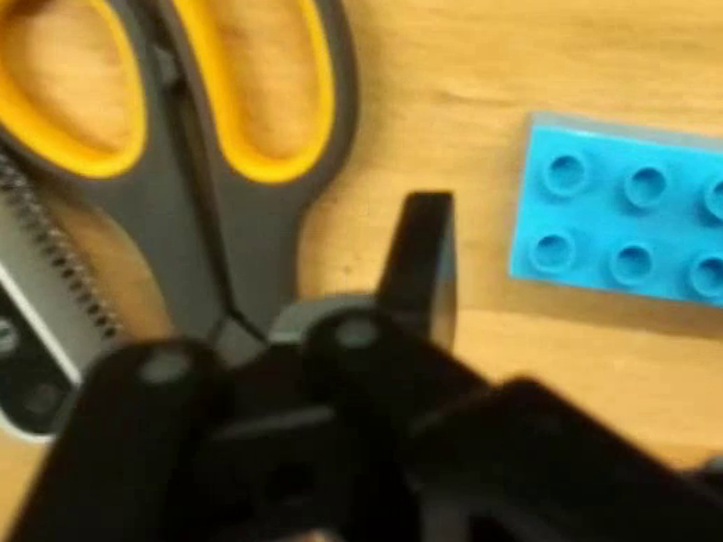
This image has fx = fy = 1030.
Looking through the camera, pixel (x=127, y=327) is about 0.25m away.
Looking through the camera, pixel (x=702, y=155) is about 0.20m away.
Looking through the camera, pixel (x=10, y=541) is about 0.09m away.
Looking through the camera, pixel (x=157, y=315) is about 0.25m away.
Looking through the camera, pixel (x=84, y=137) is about 0.23m away.
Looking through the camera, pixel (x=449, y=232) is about 0.14m away.
